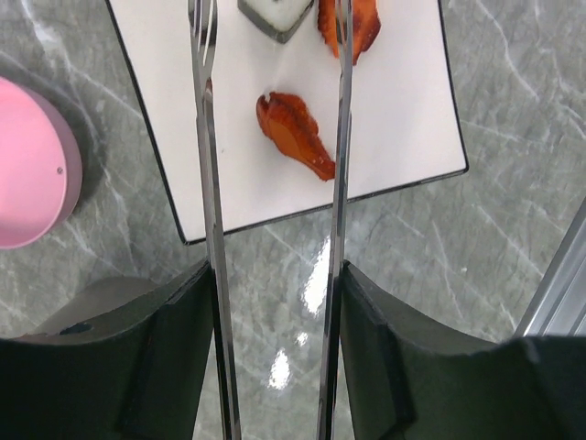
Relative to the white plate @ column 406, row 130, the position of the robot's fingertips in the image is lower.
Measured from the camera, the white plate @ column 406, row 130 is 258 millimeters away.
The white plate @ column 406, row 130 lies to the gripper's right.
